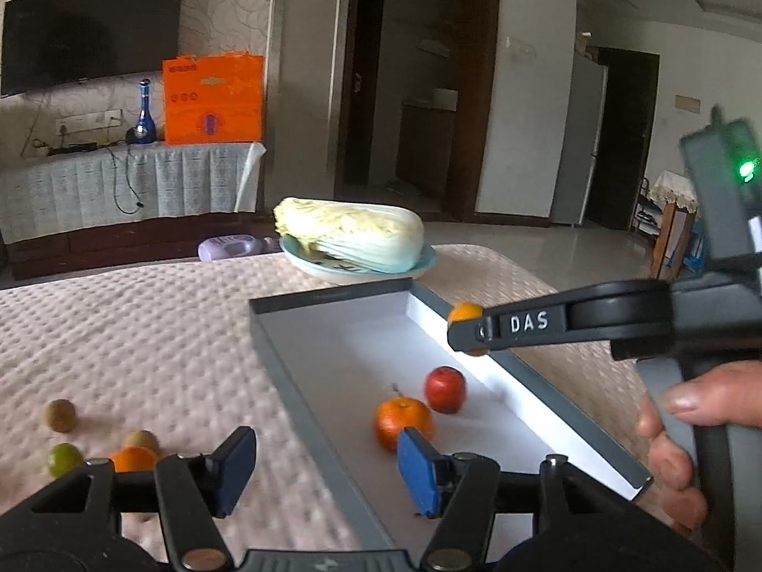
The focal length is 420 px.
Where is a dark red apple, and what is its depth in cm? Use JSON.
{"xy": [444, 385], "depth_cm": 28.9}
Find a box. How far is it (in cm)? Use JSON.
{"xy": [212, 94], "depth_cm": 139.1}
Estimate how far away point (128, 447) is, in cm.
21.3
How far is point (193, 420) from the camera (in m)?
0.28
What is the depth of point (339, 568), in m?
0.06
